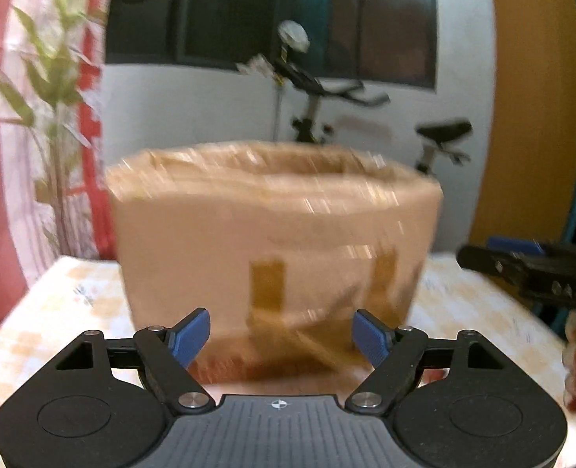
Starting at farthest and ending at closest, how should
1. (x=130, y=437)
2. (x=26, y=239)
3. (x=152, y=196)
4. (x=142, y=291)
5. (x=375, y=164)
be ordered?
(x=26, y=239) → (x=375, y=164) → (x=142, y=291) → (x=152, y=196) → (x=130, y=437)

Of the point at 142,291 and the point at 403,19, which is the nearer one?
the point at 142,291

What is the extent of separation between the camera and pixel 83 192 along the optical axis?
0.600 m

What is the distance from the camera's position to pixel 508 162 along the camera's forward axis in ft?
2.105

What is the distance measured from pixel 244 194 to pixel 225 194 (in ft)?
0.042

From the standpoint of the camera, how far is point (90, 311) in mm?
363

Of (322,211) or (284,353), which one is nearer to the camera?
(322,211)

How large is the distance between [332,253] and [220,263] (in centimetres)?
8.9

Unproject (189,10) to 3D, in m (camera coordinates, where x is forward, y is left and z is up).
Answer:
(1.114, 0.489, 1.146)

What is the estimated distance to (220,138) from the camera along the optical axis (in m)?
1.400

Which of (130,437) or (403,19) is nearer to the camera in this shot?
(130,437)

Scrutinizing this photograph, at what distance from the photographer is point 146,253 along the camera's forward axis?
0.637 ft

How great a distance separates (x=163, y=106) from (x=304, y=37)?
3.235 ft

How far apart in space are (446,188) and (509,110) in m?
0.691

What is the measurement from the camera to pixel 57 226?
50.7 cm

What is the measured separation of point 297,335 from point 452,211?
50.68 inches

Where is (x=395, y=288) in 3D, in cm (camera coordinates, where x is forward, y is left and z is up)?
(27.7, -10.8, -5.4)

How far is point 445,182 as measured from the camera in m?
1.255

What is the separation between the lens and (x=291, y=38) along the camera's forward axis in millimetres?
1484

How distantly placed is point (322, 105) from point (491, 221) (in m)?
1.131

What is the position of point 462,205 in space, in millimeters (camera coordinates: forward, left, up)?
(1226, -837, 142)

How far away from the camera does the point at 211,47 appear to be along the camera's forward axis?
51.46 inches

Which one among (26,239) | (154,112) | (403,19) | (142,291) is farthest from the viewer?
(403,19)
